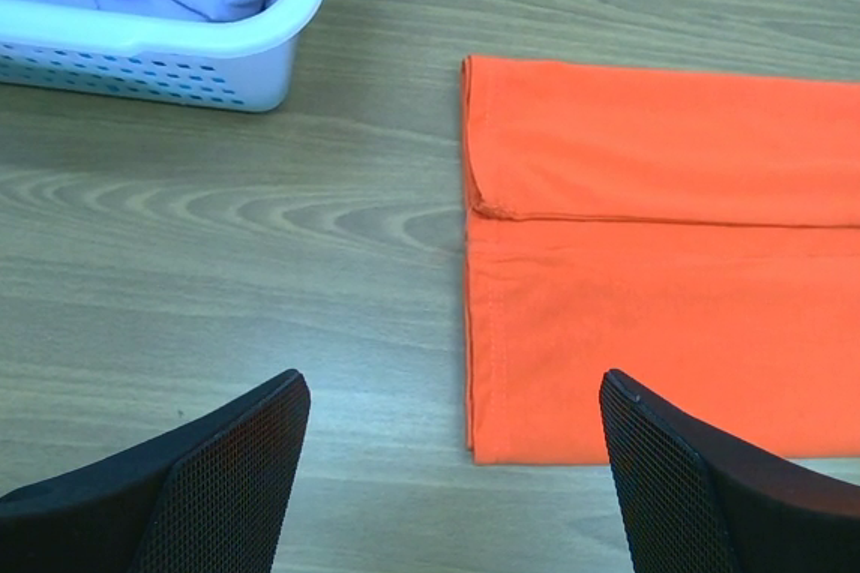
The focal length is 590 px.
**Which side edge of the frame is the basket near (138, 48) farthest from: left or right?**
Right.

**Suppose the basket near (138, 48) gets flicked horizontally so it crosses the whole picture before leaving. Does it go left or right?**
Right.

